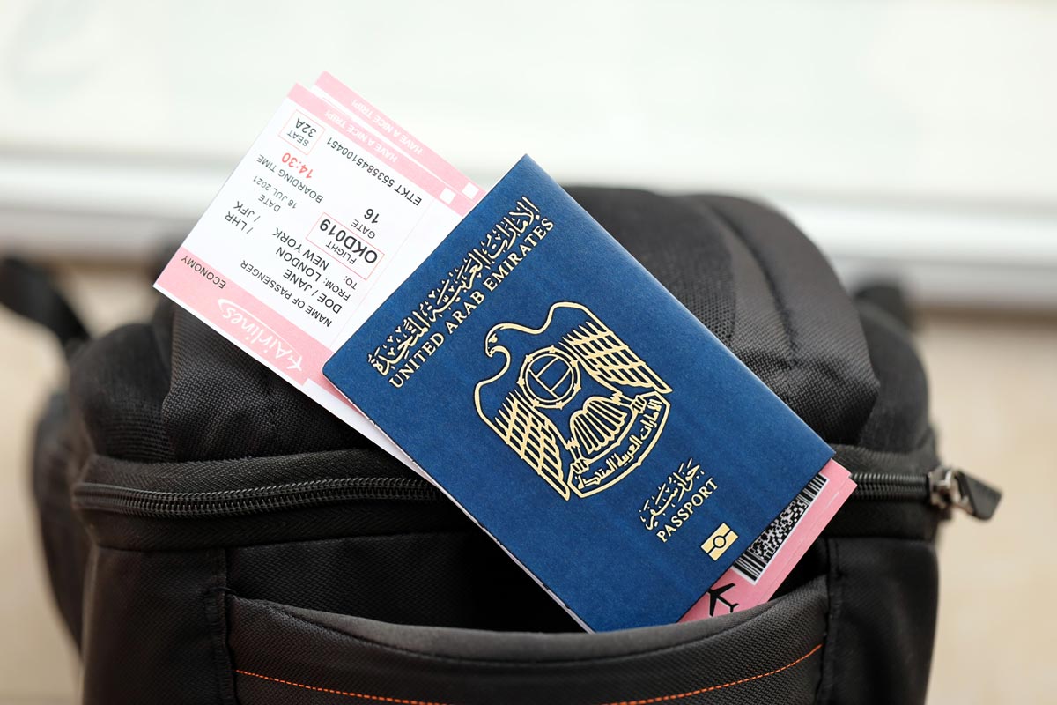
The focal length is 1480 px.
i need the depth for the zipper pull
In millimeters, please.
Approx. 470mm.

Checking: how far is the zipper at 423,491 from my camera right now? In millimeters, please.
Approx. 440mm.

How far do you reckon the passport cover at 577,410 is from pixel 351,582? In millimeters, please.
Approx. 87mm.

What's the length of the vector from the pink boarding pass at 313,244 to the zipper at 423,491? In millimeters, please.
Approx. 80mm.

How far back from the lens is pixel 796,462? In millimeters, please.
Approx. 431mm.

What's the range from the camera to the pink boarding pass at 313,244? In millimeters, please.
Approx. 434mm.

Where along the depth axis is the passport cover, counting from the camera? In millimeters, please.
Approx. 429mm.

